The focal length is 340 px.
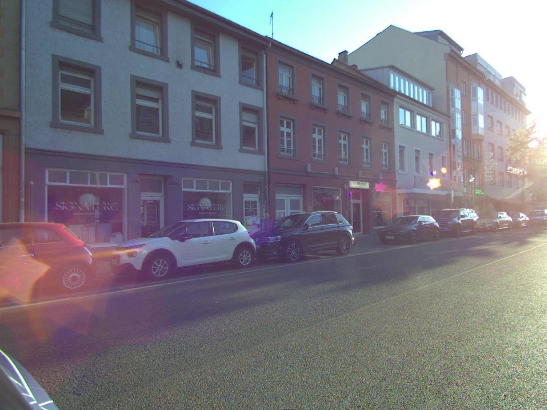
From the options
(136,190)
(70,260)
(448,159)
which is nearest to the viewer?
(70,260)

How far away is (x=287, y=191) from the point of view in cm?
1765

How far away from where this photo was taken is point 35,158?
10.6 metres

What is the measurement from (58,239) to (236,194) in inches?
306

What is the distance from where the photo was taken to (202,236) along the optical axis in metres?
9.28

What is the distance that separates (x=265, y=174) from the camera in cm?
1622

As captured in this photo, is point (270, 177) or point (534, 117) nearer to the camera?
point (270, 177)

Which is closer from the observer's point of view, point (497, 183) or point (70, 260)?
point (70, 260)

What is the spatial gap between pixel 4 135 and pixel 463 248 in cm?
1631

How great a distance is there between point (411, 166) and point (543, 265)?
17953 mm

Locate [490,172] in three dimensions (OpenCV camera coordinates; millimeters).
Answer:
(23293, -3412, 35592)

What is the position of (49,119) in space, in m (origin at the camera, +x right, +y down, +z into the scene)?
(-6.88, -2.56, 10.79)

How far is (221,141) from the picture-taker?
14.8 metres

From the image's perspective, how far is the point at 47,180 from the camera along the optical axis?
10791 mm

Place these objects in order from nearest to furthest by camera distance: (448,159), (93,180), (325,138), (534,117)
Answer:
(93,180) < (325,138) < (448,159) < (534,117)

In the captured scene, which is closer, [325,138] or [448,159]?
[325,138]

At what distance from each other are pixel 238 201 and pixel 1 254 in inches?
368

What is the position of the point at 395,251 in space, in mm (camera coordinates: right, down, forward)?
(5021, 1842, 13768)

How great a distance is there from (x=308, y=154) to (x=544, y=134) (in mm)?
28918

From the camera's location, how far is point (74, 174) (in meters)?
11.3

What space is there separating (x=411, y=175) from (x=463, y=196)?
7.71 m

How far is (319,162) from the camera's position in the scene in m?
18.9

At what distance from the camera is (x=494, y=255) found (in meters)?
11.0
